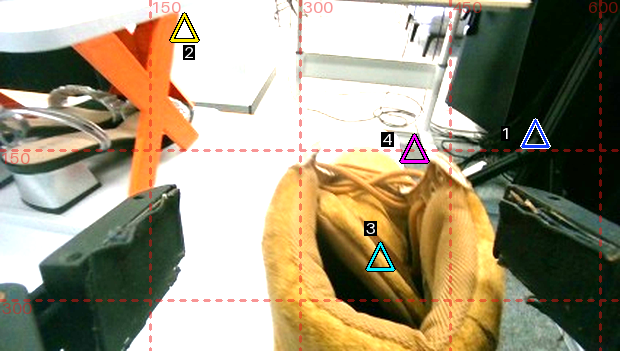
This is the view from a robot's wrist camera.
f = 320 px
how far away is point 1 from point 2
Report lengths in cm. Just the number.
166.0
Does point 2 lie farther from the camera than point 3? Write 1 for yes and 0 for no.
1
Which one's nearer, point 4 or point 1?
point 1
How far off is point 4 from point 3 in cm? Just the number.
162.8
